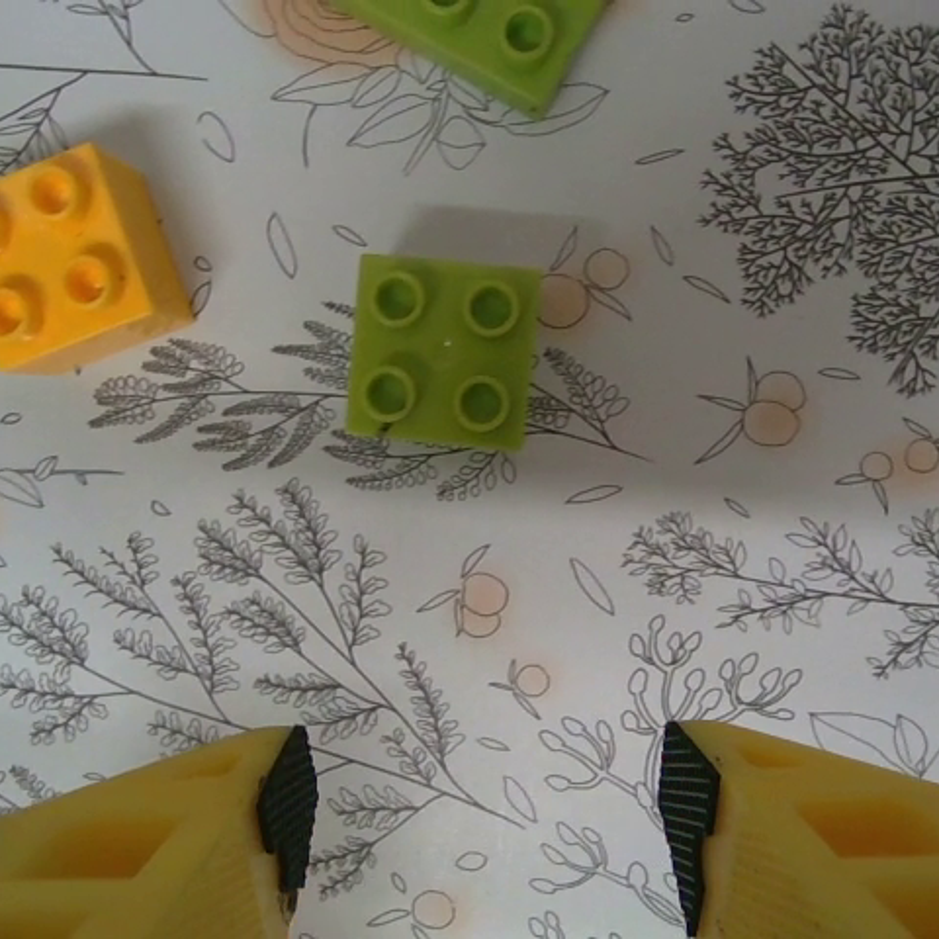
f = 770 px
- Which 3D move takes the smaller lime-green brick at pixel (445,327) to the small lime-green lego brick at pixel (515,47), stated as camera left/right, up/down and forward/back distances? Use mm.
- 12 mm to the right, 51 mm up, 4 mm forward
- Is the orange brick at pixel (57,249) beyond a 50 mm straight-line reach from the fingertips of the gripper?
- Yes
